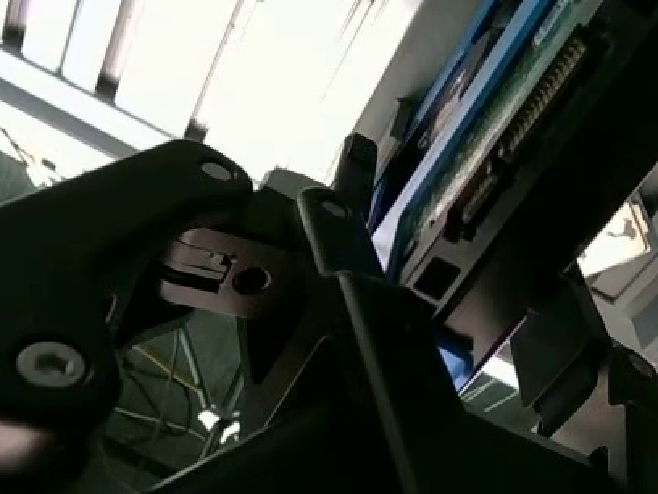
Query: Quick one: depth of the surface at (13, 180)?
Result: 51.5in.
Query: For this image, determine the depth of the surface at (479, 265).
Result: 4.3in.
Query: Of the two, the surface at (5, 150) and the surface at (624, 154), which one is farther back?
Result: The surface at (5, 150).
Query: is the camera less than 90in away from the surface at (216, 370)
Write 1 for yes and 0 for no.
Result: 1
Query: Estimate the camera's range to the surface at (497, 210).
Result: 4.1in.
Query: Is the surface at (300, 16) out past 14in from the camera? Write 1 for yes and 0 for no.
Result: 0
